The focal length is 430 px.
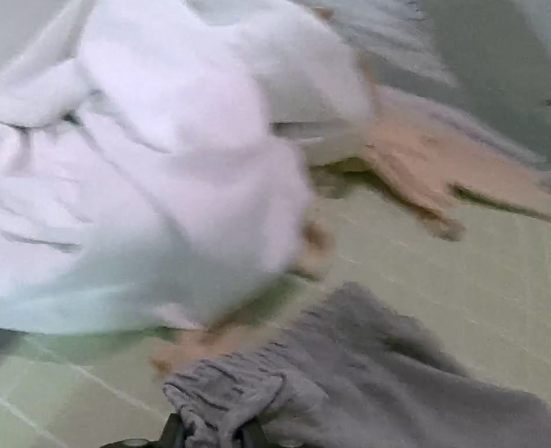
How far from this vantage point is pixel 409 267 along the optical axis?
0.352 metres

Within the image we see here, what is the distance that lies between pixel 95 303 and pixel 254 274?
0.331 ft

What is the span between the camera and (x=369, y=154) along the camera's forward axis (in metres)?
0.419

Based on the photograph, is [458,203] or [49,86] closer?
[49,86]

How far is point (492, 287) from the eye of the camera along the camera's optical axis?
35.2 cm

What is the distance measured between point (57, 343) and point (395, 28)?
560 millimetres

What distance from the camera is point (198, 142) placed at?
258 millimetres

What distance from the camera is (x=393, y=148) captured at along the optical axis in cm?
42.7

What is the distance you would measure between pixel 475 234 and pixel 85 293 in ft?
1.178

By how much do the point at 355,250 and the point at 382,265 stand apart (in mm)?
26

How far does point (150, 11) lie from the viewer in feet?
1.079

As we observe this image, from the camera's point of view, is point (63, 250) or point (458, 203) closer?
point (63, 250)

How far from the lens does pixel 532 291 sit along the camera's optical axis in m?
0.359

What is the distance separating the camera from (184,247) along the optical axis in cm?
23.2

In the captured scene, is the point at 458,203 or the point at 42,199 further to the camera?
the point at 458,203

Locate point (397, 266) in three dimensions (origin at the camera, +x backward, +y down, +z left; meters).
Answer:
(-0.350, 0.032, -0.102)

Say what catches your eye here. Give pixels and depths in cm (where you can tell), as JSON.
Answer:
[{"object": "crumpled white garment", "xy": [110, 157], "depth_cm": 27.1}, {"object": "peach cloth", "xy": [445, 163], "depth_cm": 46.9}, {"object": "green checked sheet", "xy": [503, 296], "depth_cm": 34.7}, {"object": "grey garment", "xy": [376, 365]}]

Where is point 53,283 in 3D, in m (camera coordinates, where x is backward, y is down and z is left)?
(-0.221, 0.030, 0.126)
